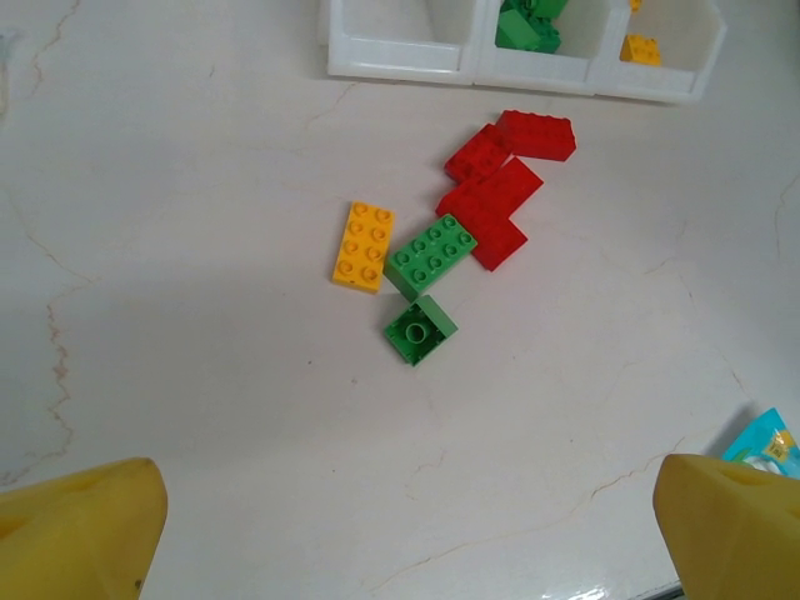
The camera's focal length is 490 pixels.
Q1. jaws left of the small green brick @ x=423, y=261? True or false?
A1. true

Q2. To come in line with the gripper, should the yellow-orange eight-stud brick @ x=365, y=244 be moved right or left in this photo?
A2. right

